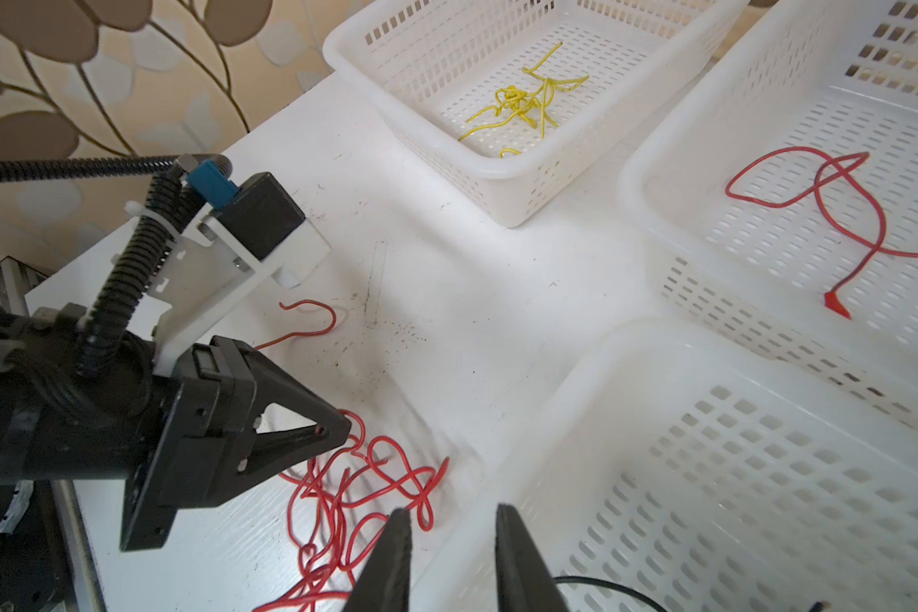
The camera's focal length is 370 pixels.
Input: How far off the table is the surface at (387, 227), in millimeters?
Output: 0 mm
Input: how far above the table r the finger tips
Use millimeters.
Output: 166 mm
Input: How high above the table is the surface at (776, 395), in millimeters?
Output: 102 mm
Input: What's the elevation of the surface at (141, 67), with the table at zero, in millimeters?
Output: 84 mm
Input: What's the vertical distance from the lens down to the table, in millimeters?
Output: 271 mm
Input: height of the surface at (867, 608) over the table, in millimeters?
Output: 22 mm
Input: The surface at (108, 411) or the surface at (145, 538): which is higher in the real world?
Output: the surface at (108, 411)
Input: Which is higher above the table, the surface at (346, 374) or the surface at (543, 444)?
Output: the surface at (543, 444)
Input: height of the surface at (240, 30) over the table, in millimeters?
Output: 64 mm
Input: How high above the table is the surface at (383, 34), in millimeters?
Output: 88 mm
